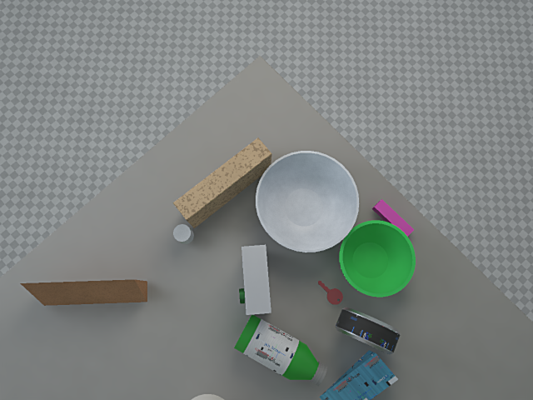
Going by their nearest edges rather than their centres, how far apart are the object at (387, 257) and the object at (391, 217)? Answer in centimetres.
1.6 centimeters
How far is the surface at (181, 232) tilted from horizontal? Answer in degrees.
0°
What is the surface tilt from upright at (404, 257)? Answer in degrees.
26°
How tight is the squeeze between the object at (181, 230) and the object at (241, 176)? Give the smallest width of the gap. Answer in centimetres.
0.4 centimeters
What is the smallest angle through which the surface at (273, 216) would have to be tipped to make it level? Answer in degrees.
45°
